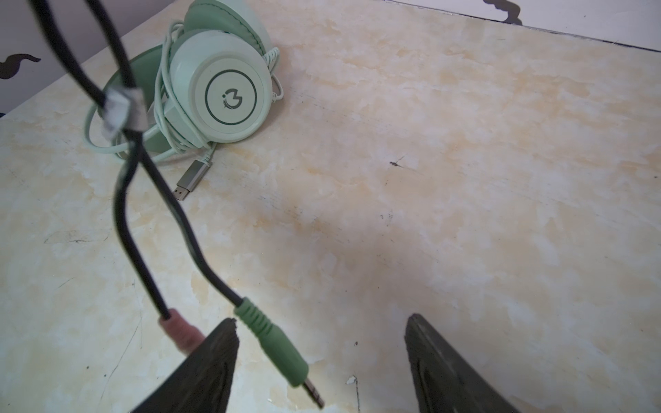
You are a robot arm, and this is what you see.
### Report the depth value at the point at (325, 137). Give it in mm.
It's roughly 268mm from the lens.

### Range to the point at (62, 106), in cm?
Approximately 34.2cm.

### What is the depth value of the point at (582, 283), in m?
That's 0.177m.

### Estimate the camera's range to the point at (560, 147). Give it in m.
Looks like 0.233m.

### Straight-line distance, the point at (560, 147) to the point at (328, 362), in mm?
roughly 291mm

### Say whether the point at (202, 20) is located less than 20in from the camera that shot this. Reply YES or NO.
YES

